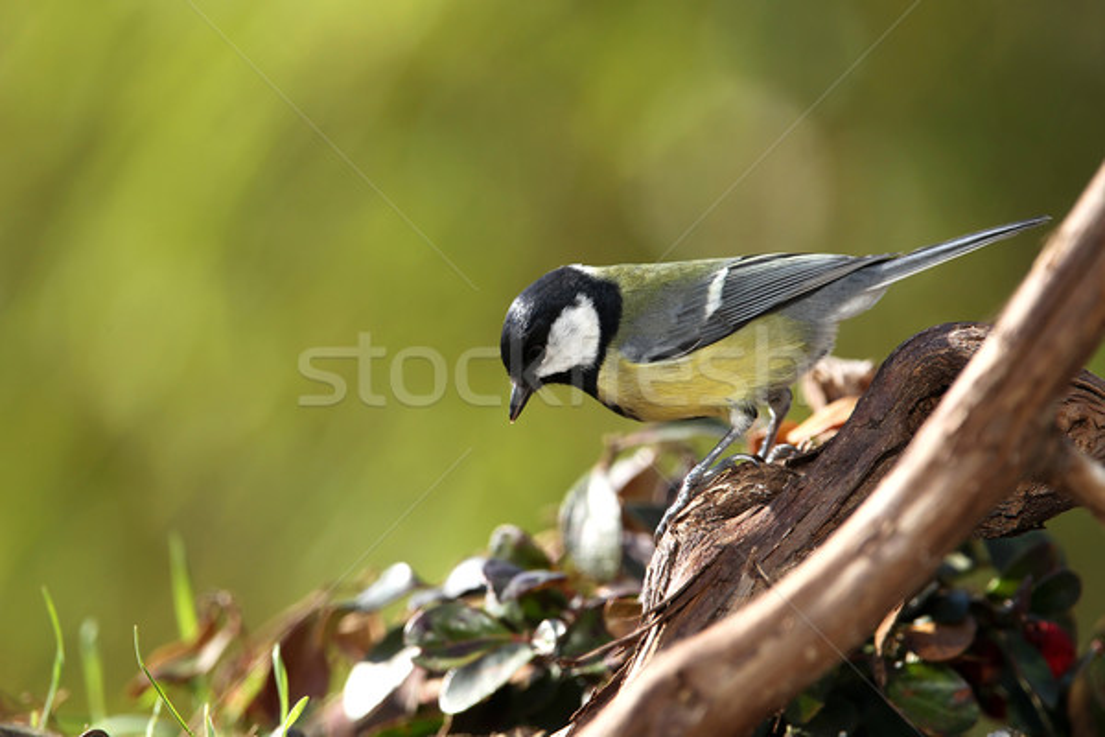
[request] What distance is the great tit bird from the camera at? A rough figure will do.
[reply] Estimated at 36 centimetres.
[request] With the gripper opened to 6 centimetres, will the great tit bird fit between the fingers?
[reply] yes
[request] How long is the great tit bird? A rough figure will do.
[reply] I'd put the great tit bird at 13 centimetres.
